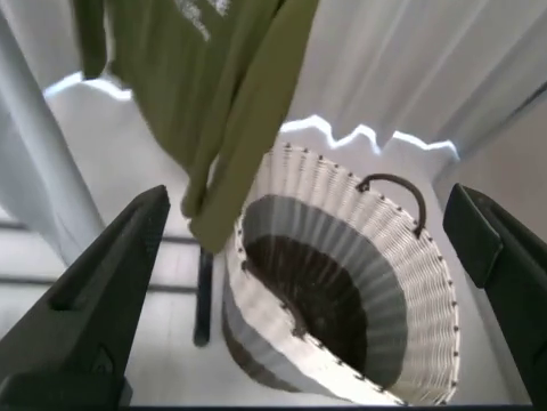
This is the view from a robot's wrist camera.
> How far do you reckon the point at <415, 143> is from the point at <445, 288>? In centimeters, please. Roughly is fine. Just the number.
99
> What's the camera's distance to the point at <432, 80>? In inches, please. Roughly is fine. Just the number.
47
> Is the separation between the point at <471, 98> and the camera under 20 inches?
no
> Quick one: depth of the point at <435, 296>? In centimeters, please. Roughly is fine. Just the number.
65
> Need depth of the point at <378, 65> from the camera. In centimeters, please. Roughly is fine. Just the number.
115
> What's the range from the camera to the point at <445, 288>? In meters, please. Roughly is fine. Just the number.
0.64
